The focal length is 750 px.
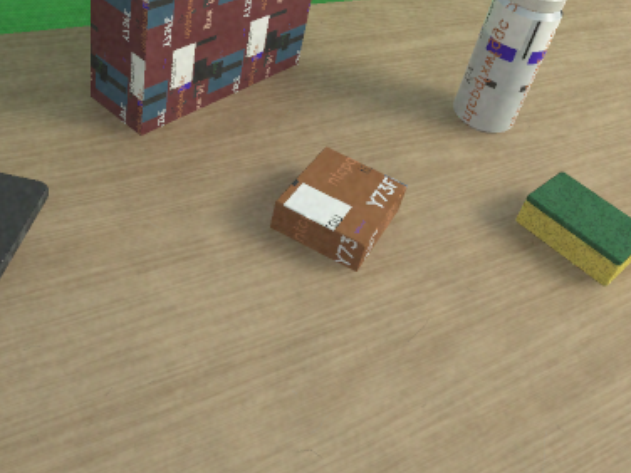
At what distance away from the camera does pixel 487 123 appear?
0.693 m

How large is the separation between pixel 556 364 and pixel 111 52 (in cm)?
40.3

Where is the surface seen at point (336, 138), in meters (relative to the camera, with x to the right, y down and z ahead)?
(0.018, -0.086, 0.657)

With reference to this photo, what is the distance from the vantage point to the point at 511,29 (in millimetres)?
627

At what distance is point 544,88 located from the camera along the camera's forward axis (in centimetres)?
79.0

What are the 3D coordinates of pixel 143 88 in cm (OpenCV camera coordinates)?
(-13.2, -11.4, 57.5)

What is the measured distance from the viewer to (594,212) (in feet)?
1.979

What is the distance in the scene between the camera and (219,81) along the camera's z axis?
644 millimetres

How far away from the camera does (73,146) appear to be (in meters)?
0.585

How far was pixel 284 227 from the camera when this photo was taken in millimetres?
556

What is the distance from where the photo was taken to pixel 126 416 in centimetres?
43.8

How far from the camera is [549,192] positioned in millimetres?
611

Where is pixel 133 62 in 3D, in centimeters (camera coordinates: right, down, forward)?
(-13.9, -13.2, 56.8)
